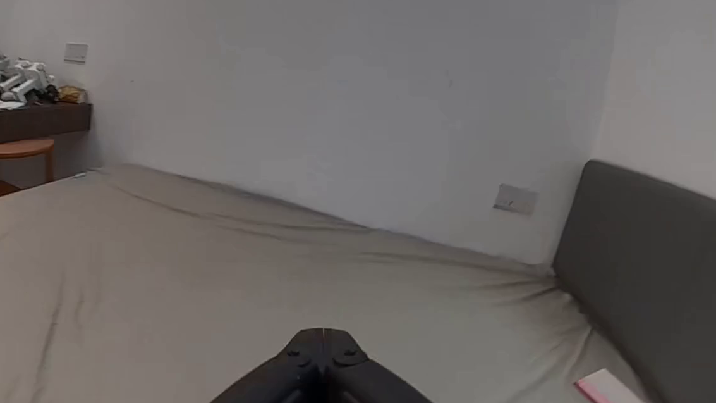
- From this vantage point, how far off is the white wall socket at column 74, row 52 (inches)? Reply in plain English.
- The white wall socket at column 74, row 52 sits 59.3 inches from the camera.
